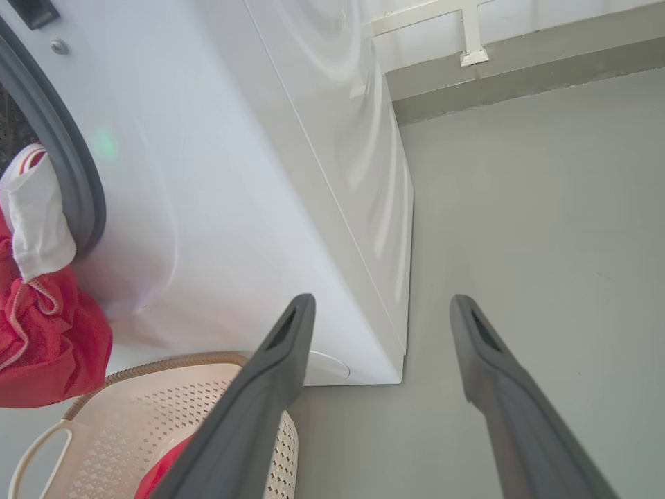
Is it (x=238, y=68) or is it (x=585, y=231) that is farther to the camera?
(x=585, y=231)

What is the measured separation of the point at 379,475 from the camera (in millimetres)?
367

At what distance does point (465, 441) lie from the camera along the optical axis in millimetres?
352

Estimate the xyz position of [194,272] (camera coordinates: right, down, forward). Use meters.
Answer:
(-0.115, 0.020, 0.299)

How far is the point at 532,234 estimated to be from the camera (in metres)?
0.50

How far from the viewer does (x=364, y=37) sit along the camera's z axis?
42.4cm

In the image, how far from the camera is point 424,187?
68.0cm

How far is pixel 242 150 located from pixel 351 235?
0.427ft

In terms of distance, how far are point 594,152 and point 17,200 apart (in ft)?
2.55

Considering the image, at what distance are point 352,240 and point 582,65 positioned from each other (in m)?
0.79

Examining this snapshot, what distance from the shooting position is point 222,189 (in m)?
0.23

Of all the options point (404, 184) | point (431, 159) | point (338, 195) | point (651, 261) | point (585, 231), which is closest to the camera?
point (338, 195)

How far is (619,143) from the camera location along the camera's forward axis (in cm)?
55.1

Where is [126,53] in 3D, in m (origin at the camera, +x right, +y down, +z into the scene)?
(-0.100, -0.096, 0.174)

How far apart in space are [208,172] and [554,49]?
2.961 feet

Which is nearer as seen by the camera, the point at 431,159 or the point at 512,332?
the point at 512,332

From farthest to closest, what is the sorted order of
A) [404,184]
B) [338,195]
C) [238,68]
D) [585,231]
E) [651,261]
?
[404,184] → [585,231] → [651,261] → [338,195] → [238,68]

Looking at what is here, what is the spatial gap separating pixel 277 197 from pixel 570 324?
1.269 ft

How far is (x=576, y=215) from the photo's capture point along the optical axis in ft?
1.61

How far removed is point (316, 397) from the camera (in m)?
0.47

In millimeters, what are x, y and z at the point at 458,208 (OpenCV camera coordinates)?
(231, -73, 603)

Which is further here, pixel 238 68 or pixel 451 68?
pixel 451 68

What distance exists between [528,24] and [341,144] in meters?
0.91
